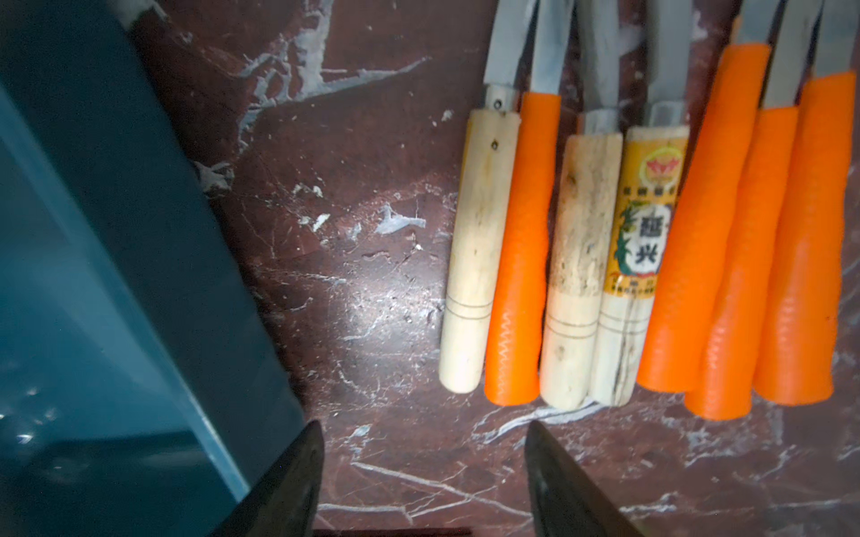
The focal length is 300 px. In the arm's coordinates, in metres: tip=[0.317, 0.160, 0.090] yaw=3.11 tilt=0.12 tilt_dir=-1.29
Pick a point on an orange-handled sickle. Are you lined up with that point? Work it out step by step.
Orange-handled sickle: pixel (691, 269)
Going straight down, the gripper lands at: (430, 309)
Error right in the image ~ 0.117 m
Error up in the image ~ 0.033 m
Image right, in the arm's axes = (cos(yaw), sin(yaw)) = (cos(3.11), sin(3.11)) = (-1.000, 0.032)
Image up, in the arm's axes = (-sin(yaw), cos(yaw)) = (-0.032, -1.000)
Move = error right * image right + error up * image up = 0.117 * (-1.000, 0.032) + 0.033 * (-0.032, -1.000) = (-0.118, -0.029) m
Target = tip + move = (0.317, 0.160) + (-0.118, -0.029) = (0.199, 0.131) m
Distance to move = sqrt((-0.118)**2 + (-0.029)**2) = 0.122 m
Lined up (within 0.02 m)? 0.122 >= 0.02, so no
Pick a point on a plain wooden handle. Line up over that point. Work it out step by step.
Plain wooden handle: pixel (494, 127)
Going straight down, the gripper lands at: (430, 309)
Error right in the image ~ 0.023 m
Error up in the image ~ 0.087 m
Image right, in the arm's axes = (cos(yaw), sin(yaw)) = (cos(3.11), sin(3.11)) = (-1.000, 0.032)
Image up, in the arm's axes = (-sin(yaw), cos(yaw)) = (-0.032, -1.000)
Move = error right * image right + error up * image up = 0.023 * (-1.000, 0.032) + 0.087 * (-0.032, -1.000) = (-0.026, -0.086) m
Target = tip + move = (0.317, 0.160) + (-0.026, -0.086) = (0.291, 0.074) m
Distance to move = sqrt((-0.026)**2 + (-0.086)**2) = 0.090 m
Lined up before moving (within 0.02 m)? 0.090 >= 0.02, so no
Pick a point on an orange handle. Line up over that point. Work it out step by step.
Orange handle: pixel (512, 386)
Going straight down, the gripper lands at: (430, 309)
Error right in the image ~ 0.044 m
Error up in the image ~ -0.034 m
Image right, in the arm's axes = (cos(yaw), sin(yaw)) = (cos(3.11), sin(3.11)) = (-1.000, 0.032)
Image up, in the arm's axes = (-sin(yaw), cos(yaw)) = (-0.032, -1.000)
Move = error right * image right + error up * image up = 0.044 * (-1.000, 0.032) + (-0.034) * (-0.032, -1.000) = (-0.043, 0.035) m
Target = tip + move = (0.317, 0.160) + (-0.043, 0.035) = (0.274, 0.195) m
Distance to move = sqrt((-0.043)**2 + 0.035**2) = 0.055 m
Lined up before moving (within 0.02 m)? 0.055 >= 0.02, so no
